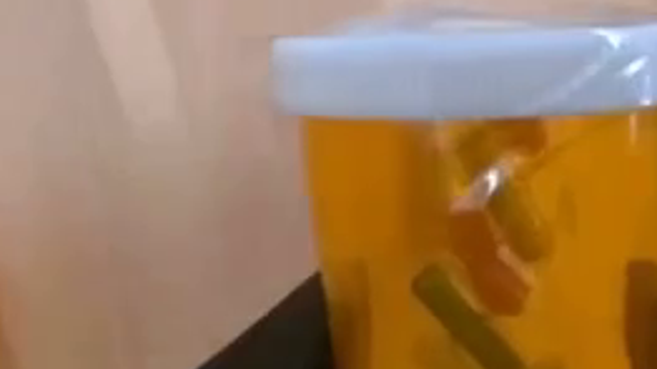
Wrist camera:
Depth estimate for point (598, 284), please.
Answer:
~75 millimetres
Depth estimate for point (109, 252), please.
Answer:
~171 millimetres
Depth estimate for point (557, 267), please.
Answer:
~74 millimetres
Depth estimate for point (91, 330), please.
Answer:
~170 millimetres
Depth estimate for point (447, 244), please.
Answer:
~74 millimetres
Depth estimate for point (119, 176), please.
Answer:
~171 millimetres
